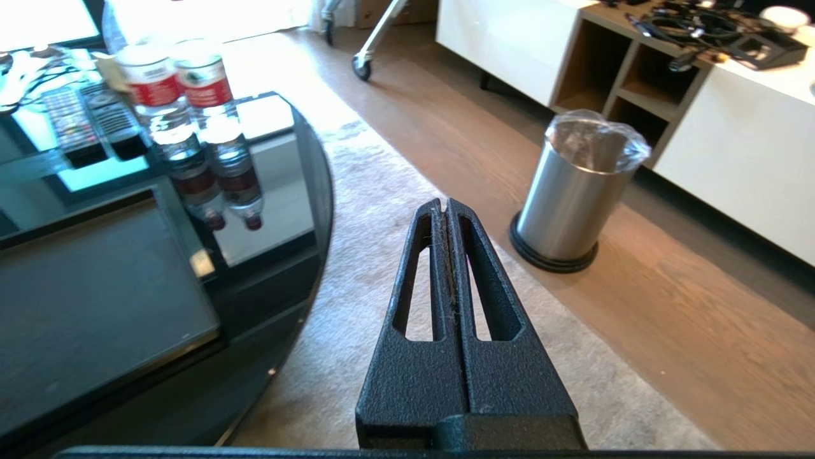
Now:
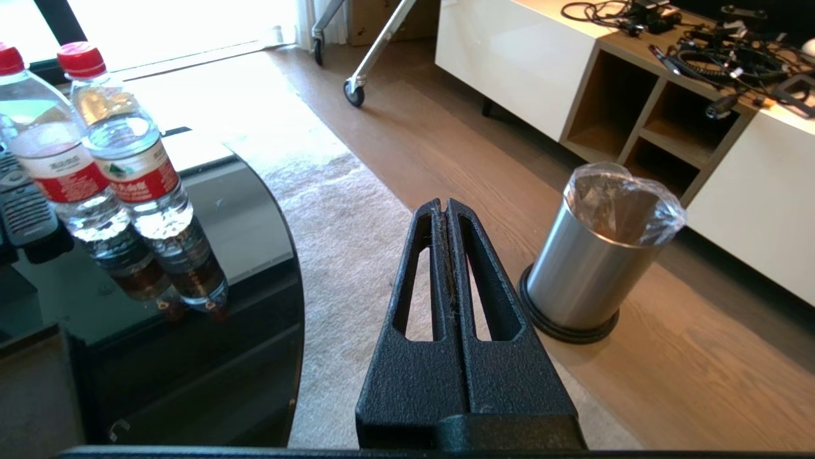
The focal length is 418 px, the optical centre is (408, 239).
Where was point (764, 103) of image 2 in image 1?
[719, 58]
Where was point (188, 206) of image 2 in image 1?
[239, 119]
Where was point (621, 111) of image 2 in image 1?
[606, 80]
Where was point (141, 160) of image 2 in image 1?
[211, 70]
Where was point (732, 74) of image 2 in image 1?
[693, 34]
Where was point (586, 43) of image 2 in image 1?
[570, 14]
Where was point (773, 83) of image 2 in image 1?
[730, 42]
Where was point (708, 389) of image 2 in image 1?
[673, 308]
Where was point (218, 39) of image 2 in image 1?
[234, 21]
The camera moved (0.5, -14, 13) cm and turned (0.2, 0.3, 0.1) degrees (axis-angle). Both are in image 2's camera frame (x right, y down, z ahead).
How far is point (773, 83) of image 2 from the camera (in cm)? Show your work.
In image 1: (730, 42)
Lens distortion: small
Corrected for the turn = (730, 42) rotated by (-0.2, -0.3, -0.1) degrees = (726, 44)
Disparity in x = 726 - 773 = -47 px
Pixels from centre = 726 - 408 = 318 px
Depth = (focal length * move right - pixels from centre * move ahead) / disparity = (418 * 0.5 - 318 * 13) / (-47) = (209 - 4134) / (-47) = -3925 / (-47) = 83.5 cm
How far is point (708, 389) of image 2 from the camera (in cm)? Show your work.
In image 1: (673, 308)
Lens distortion: small
Corrected for the turn = (673, 308) rotated by (-0.2, -0.3, -0.1) degrees = (670, 309)
Disparity in y = 309 - 389 = -80 px
Pixels from centre = 309 - 239 = 70 px
Depth = (focal length * move down - pixels from centre * move ahead) / disparity = (418 * (-14) - 70 * 13) / (-80) = (-5852 - 910) / (-80) = -6762 / (-80) = 84.5 cm
